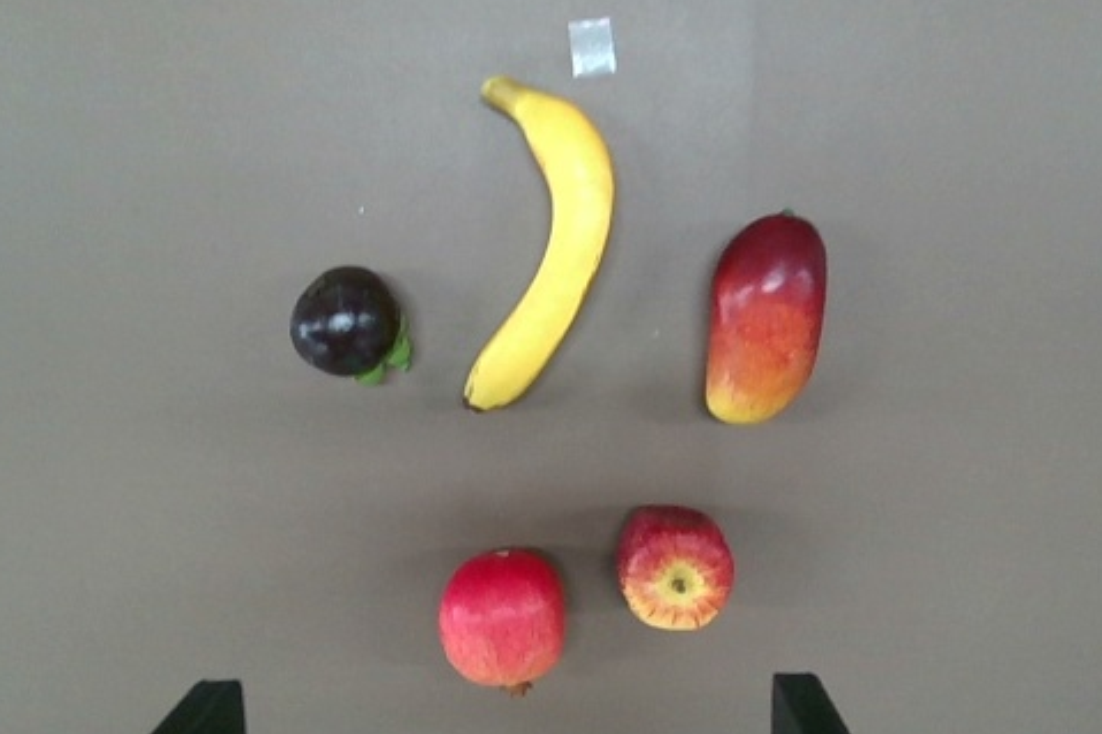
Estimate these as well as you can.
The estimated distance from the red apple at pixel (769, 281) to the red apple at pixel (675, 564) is 164 mm.
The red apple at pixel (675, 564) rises 65 mm from the table.
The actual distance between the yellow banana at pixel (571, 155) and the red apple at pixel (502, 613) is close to 258 mm.
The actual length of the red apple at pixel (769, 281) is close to 115 mm.
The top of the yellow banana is 34 mm above the table.
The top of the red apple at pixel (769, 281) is 57 mm above the table.
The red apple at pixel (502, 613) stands 66 mm high.
